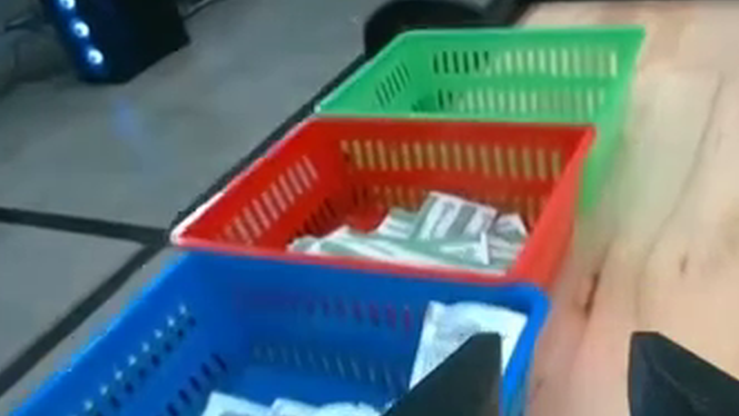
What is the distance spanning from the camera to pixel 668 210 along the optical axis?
0.335 metres

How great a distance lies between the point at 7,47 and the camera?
3718 mm

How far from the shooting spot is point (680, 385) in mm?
79

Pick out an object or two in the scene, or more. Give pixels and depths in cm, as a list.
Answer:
- green bin (495, 70): 44.0 cm

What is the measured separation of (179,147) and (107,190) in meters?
0.287

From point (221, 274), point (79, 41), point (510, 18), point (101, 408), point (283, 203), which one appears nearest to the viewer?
point (101, 408)

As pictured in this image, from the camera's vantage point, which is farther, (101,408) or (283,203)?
(283,203)

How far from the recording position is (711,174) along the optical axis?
0.349 metres

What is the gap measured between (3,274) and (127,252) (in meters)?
0.377

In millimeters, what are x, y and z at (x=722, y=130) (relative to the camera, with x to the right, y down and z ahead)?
(198, -45, 381)

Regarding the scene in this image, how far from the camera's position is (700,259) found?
0.985 ft

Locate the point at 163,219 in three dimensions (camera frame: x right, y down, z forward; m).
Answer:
(-0.608, 0.038, 2.339)

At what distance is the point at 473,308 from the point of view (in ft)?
0.779

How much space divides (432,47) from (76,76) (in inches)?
140.84

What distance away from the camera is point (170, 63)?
140.92 inches

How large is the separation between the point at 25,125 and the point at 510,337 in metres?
3.431

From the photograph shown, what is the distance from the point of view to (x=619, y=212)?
344 millimetres

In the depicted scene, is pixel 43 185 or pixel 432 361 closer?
pixel 432 361
